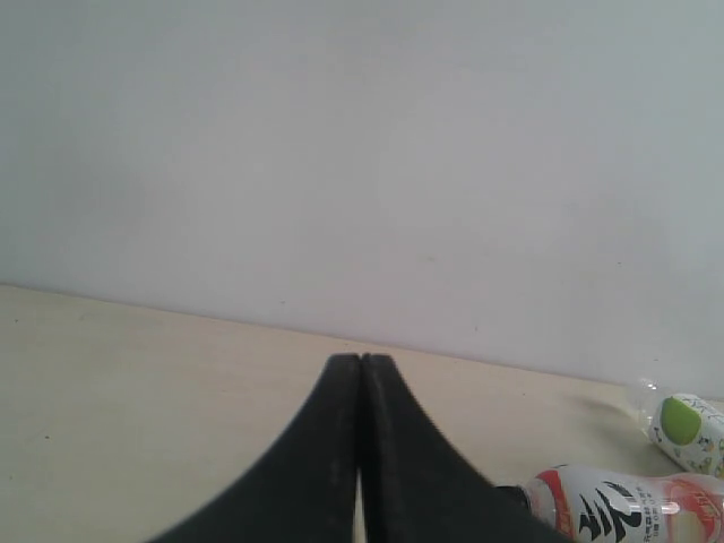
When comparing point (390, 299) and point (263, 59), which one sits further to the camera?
point (390, 299)

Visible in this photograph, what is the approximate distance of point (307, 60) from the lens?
60.3cm

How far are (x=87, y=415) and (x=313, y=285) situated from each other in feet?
0.960

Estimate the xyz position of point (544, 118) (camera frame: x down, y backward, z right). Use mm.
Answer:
(-143, -624, 206)

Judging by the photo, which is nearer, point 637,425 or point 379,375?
point 379,375

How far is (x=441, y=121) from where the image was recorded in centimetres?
62.6

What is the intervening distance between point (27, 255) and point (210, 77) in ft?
1.051

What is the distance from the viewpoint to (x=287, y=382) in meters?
0.596

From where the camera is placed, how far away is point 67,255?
68.6 cm

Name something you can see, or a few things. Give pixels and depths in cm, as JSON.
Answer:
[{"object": "pink-white bottle", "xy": [628, 506], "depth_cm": 39.7}]

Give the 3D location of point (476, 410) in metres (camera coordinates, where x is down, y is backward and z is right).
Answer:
(0.181, -0.617, 0.129)

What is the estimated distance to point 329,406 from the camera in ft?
0.300

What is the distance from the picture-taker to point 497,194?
657 millimetres

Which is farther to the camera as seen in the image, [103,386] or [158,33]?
[158,33]

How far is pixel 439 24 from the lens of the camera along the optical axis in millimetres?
590

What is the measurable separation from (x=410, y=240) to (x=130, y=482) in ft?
1.284

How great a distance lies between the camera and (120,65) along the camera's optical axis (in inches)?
23.84

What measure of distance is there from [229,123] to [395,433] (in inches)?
23.19
